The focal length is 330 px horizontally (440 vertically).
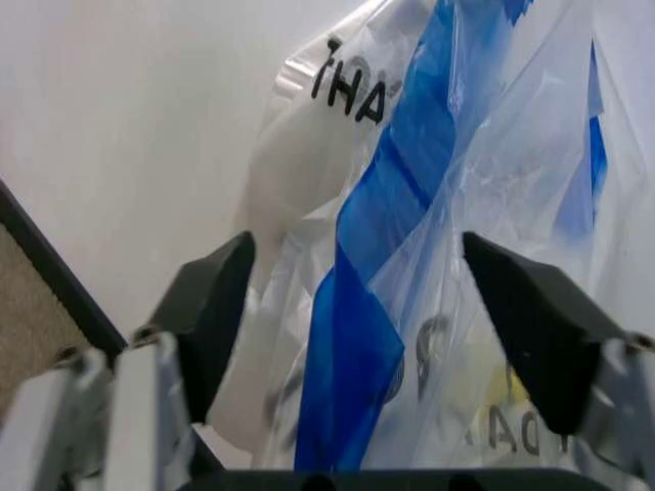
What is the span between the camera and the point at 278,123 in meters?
0.323

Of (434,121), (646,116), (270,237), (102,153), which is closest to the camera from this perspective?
(434,121)

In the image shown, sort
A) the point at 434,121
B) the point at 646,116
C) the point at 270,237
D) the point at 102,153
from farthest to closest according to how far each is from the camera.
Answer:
the point at 102,153 → the point at 270,237 → the point at 646,116 → the point at 434,121

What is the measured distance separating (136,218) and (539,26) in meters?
0.478

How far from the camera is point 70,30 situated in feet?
1.598

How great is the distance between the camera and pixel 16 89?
56.2 cm

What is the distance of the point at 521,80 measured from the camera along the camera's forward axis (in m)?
0.231

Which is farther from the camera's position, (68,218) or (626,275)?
(68,218)

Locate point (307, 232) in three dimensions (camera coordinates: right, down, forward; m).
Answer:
(-0.011, -0.009, 0.235)

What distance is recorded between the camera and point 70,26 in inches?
19.16

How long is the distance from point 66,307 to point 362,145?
0.545 meters

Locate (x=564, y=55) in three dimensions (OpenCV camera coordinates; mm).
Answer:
(172, -104, 233)

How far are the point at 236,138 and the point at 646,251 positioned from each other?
1.209 feet

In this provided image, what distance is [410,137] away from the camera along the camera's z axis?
165 millimetres

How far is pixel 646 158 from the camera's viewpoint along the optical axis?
229 mm

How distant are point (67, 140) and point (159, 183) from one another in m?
0.212

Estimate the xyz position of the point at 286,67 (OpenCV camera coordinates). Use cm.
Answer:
(-3.8, -13.9, 33.6)

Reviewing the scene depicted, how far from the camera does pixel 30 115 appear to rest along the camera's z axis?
55.2 centimetres

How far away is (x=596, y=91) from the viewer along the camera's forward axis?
22.8cm

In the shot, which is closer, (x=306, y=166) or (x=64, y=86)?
(x=306, y=166)

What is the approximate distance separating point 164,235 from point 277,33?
244mm

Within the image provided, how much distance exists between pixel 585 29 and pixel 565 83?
37mm
